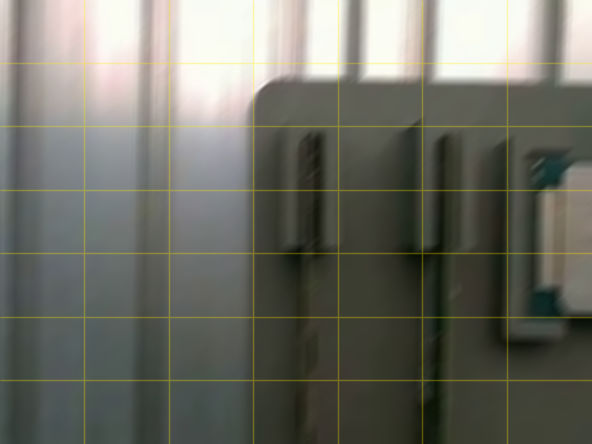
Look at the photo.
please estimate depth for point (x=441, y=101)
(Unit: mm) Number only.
218
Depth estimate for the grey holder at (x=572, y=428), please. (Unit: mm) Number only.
217
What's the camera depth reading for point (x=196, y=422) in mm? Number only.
217
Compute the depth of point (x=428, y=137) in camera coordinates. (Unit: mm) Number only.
197
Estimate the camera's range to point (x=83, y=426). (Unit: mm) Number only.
216
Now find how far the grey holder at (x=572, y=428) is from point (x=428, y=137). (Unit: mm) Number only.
100
